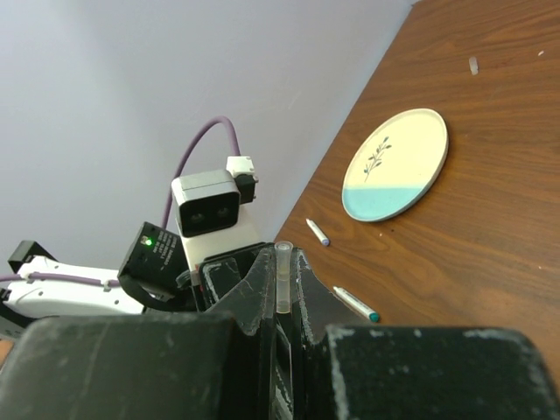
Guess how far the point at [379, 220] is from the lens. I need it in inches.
20.4
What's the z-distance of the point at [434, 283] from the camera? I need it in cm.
40.7
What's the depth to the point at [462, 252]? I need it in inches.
15.5
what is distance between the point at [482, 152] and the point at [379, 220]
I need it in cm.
16.4
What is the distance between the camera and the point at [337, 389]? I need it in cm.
3.3
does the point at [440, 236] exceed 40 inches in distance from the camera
No.
